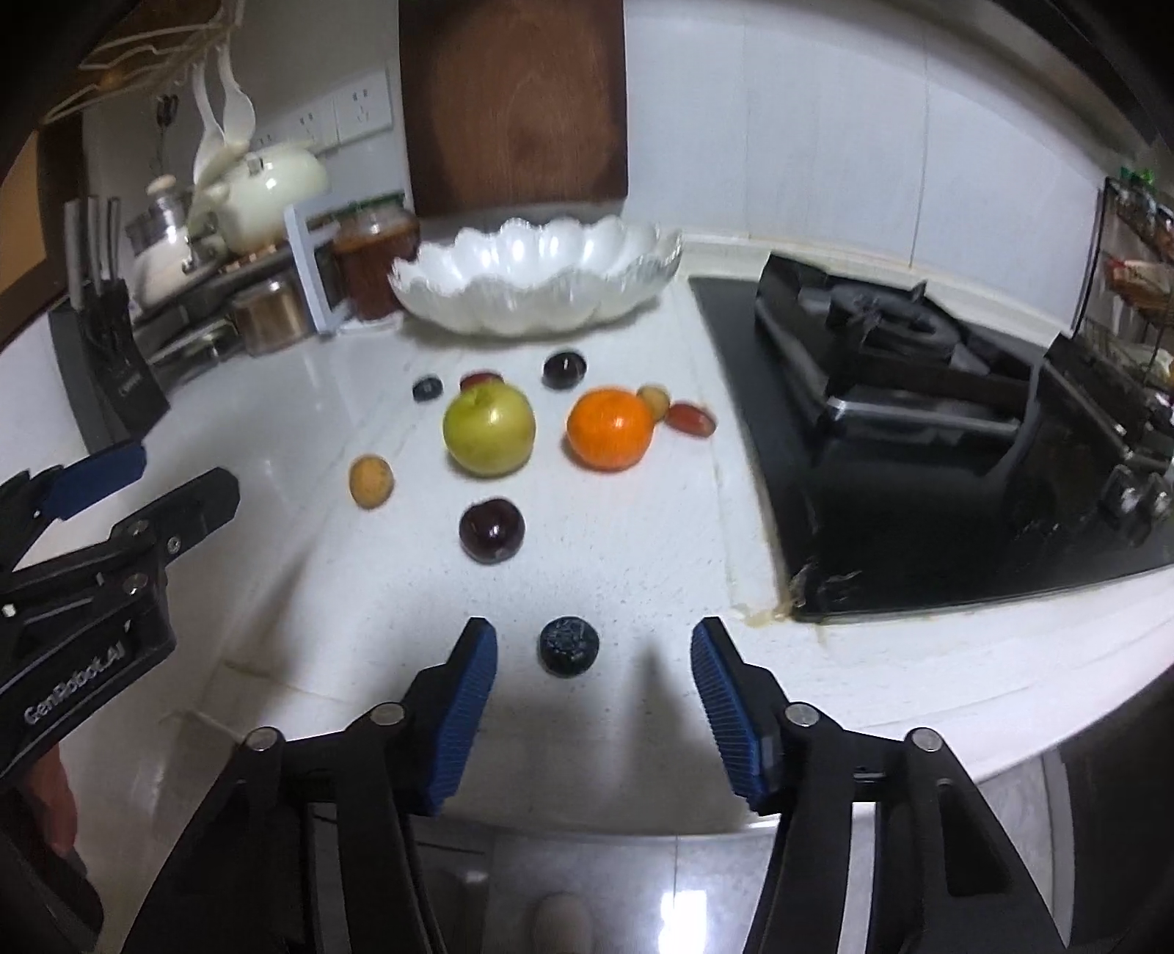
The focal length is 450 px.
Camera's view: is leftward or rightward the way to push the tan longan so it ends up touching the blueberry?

Rightward.

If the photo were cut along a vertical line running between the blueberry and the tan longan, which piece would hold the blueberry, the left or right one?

Right.

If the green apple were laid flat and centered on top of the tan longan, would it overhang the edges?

Yes.

